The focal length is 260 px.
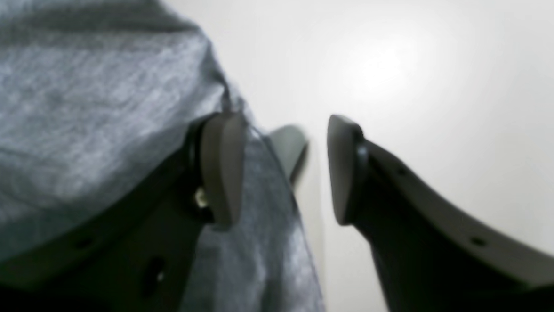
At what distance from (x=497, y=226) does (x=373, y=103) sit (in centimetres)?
11.0

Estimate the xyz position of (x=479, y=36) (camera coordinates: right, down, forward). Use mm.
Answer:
(101, -59, 123)

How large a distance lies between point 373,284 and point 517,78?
0.134 meters

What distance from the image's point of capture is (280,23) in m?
0.104

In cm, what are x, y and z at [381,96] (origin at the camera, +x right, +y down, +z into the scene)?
(4.9, -2.8, 11.8)

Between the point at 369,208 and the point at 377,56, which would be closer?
the point at 369,208

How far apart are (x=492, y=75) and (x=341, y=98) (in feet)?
0.278

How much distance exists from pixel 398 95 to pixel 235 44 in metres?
0.077

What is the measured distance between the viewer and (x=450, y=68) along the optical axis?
0.122 m

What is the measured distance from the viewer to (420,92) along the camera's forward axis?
0.121 meters

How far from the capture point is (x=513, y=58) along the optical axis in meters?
0.129

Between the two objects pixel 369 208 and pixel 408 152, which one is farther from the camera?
pixel 408 152

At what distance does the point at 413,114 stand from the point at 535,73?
0.259ft

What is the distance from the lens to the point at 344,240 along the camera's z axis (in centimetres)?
12.7

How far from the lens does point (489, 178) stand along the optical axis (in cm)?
13.8

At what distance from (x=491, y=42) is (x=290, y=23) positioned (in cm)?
10.5

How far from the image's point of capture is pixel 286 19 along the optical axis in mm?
104

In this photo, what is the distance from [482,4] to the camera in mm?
120

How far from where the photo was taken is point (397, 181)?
2.78 inches

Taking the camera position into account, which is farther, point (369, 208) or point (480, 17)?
point (480, 17)

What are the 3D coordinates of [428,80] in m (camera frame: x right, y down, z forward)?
(0.073, -0.036, 0.121)
